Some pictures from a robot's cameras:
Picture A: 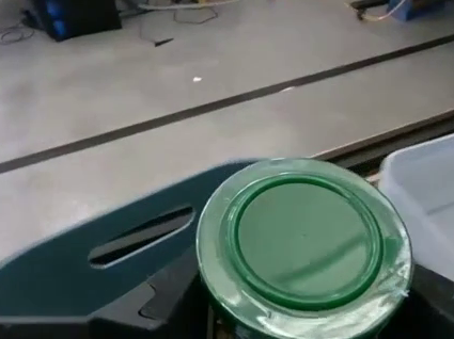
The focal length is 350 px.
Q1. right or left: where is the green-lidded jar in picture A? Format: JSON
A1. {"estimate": "right"}

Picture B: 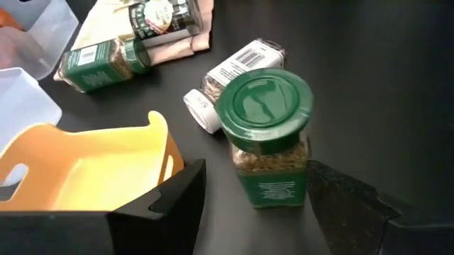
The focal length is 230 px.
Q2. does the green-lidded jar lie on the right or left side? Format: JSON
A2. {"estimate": "left"}

